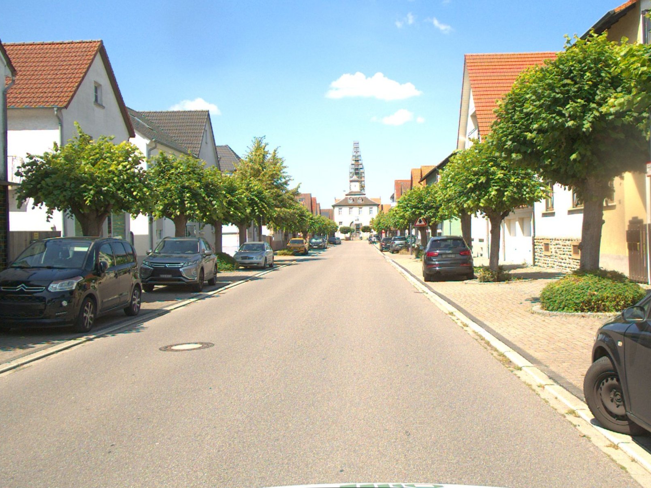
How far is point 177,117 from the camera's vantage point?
144ft

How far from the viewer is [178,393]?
6785 mm

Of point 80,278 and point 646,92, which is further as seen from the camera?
point 80,278

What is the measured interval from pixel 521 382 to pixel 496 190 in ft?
46.2

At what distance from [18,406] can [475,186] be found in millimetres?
16568

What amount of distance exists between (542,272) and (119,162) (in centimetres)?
1560

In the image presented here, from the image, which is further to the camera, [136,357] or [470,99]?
[470,99]

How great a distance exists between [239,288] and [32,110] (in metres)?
9.40

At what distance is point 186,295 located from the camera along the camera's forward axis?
65.3 feet

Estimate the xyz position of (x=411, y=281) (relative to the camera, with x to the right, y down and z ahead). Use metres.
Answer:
(3.25, 1.35, 24.63)

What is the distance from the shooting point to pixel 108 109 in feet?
90.8

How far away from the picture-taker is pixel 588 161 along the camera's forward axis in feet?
39.4

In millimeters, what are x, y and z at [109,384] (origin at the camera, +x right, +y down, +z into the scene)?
(-2407, 1496, 7463)

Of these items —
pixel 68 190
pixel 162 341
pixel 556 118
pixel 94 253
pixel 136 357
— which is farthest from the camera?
pixel 68 190

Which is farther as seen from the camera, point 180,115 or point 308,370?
point 180,115

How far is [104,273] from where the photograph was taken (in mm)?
12502

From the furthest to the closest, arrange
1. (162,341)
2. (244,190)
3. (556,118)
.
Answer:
1. (244,190)
2. (556,118)
3. (162,341)

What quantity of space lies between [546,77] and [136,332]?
863 cm

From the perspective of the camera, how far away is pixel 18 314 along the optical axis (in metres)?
11.3

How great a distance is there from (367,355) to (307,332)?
2109 millimetres

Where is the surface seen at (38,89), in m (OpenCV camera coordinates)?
(-10.39, -5.33, 24.30)

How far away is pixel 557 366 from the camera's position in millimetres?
7843

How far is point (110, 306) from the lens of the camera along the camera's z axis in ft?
42.2
